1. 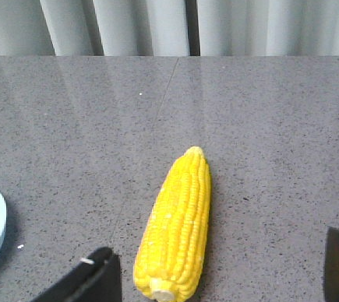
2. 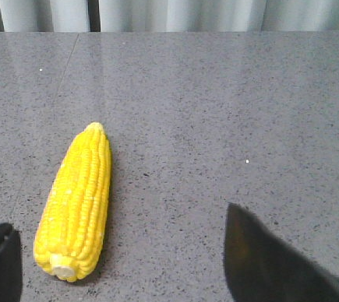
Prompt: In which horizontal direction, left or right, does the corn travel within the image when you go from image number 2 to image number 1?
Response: right

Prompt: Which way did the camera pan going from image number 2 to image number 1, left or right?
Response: left

